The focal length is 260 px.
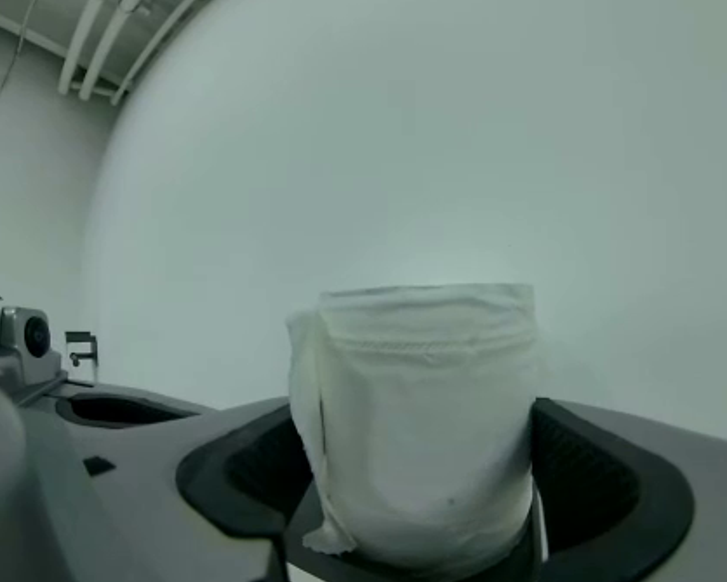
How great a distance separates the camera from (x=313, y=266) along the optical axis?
0.206 m

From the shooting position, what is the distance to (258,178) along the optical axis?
0.255 meters

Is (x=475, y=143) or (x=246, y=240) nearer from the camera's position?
(x=475, y=143)

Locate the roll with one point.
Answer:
(421,421)

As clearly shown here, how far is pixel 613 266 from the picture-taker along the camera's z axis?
0.101 m

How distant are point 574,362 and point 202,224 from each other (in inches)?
15.23

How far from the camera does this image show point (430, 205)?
0.521 feet

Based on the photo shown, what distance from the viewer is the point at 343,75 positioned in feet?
0.693

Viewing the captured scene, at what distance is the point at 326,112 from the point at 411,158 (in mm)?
112

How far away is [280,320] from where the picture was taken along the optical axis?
22.2 cm

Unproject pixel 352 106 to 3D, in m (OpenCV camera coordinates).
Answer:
(-0.016, -0.160, 0.201)

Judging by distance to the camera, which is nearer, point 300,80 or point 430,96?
point 430,96

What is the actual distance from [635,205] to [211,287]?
1.225 ft

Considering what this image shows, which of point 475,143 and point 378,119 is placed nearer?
point 475,143

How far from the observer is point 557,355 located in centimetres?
11.6

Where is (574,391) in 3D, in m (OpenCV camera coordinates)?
(0.111, 0.058, 0.109)

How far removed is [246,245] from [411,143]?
0.597ft

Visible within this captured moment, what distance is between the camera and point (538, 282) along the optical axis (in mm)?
123
